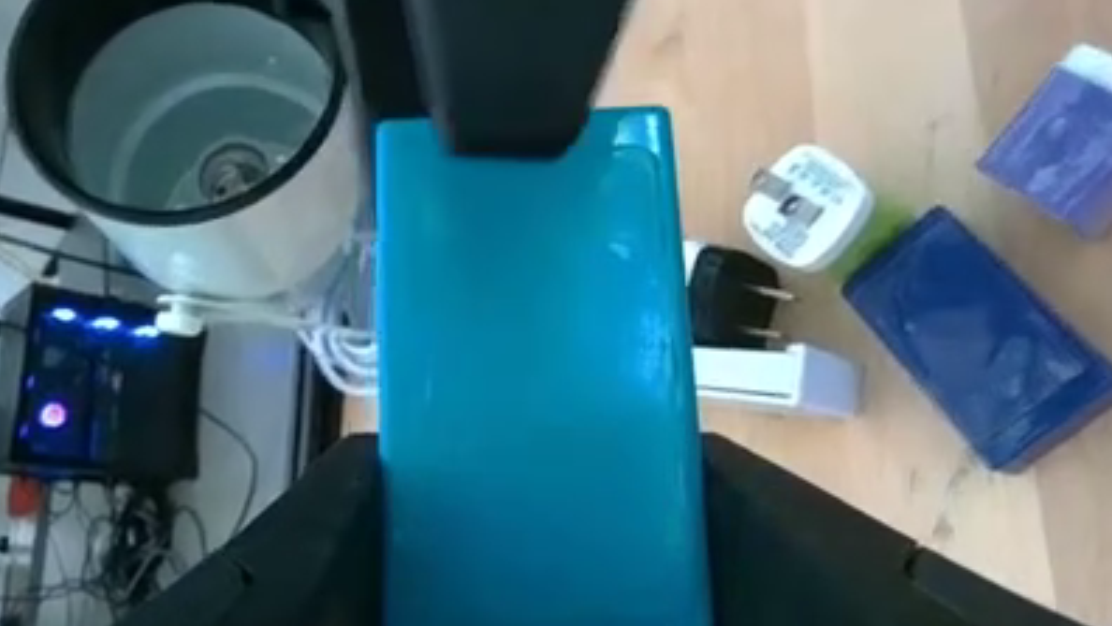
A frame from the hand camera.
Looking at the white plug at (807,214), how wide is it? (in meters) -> 0.030 meters or so.
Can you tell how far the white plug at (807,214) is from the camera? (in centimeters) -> Roughly 24.2 centimeters from the viewpoint.
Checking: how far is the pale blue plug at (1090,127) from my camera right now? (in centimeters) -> Depth: 20.1 centimeters.
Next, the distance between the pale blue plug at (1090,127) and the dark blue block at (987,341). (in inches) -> About 2.1 inches apart.
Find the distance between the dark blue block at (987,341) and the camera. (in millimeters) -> Approximately 220 millimeters.
